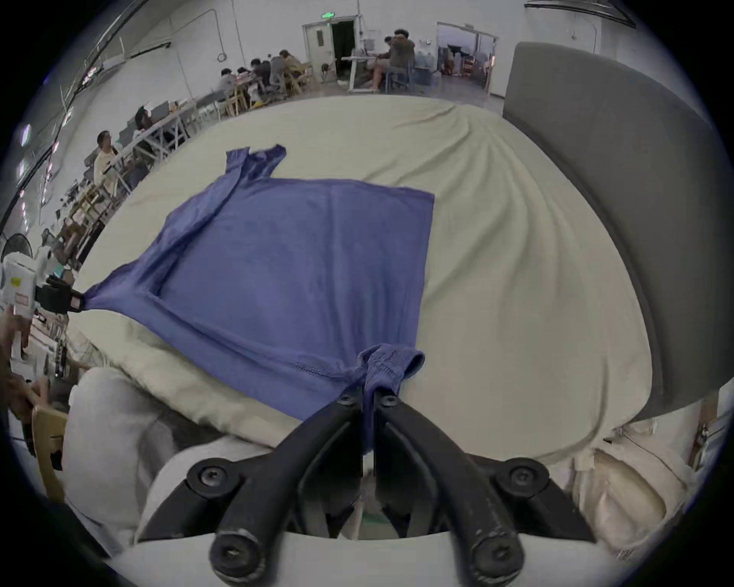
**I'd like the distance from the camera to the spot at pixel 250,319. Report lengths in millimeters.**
Around 247 millimeters

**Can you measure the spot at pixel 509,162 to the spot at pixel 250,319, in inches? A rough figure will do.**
Around 27 inches

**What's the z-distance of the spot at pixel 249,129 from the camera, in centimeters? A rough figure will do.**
Around 67 centimeters

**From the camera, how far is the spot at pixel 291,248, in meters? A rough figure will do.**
Around 0.30 meters

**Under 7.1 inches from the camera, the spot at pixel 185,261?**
Nope

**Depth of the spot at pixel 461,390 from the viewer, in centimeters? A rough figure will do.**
Around 20 centimeters

